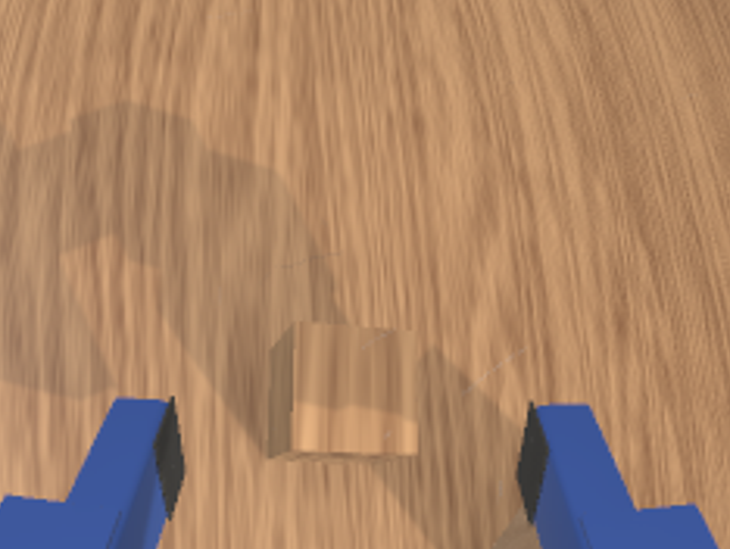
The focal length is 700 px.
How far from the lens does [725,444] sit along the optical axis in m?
0.23

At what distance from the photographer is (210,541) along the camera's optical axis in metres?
0.17

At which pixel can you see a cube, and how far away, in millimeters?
[341, 394], 164 millimeters

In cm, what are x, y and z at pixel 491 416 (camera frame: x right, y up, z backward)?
(3.8, -4.3, -20.8)

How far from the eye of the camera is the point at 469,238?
0.23 meters

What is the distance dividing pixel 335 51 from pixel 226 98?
45mm

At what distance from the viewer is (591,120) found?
26.4cm

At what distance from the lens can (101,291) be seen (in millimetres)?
184

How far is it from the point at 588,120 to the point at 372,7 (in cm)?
9.5

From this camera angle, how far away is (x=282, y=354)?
17.7cm

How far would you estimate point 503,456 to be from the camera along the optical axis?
20.5cm

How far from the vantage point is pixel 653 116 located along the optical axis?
10.92 inches

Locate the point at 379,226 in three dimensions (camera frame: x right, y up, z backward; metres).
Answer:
(0.004, 0.015, -0.218)
